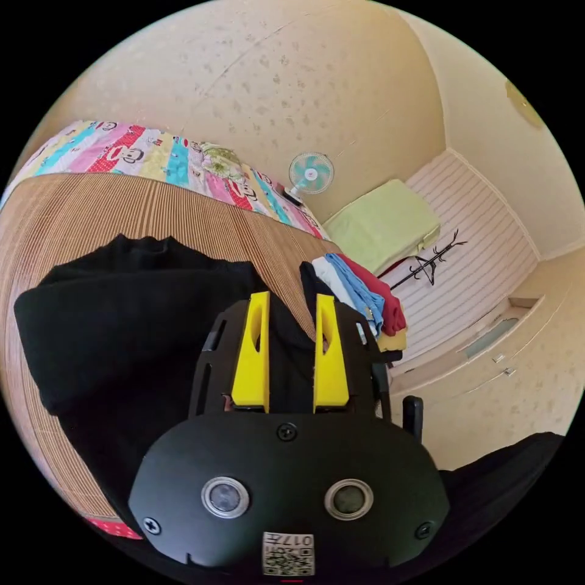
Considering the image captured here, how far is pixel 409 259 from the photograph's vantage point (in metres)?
2.01

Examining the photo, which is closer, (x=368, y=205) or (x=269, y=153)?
(x=269, y=153)

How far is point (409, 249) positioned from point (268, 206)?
6.085ft

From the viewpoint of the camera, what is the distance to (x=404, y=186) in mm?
1766

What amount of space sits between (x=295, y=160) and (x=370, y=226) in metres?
1.29

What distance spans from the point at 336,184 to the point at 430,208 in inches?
50.55

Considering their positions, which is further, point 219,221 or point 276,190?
point 276,190

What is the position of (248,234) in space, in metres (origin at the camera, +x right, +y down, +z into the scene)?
(-0.180, -0.248, 0.628)

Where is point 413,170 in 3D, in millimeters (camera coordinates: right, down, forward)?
(1783, -1925, 1775)

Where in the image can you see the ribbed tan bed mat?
(110, 207)

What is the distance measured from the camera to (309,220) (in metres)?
1.29

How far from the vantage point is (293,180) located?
1240mm

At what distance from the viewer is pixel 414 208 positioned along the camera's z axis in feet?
5.62

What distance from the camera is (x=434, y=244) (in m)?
1.83

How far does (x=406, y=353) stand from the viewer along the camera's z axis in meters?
2.12

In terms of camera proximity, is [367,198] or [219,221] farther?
[367,198]

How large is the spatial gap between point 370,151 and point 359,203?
2.426ft

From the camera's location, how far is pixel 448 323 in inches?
69.44
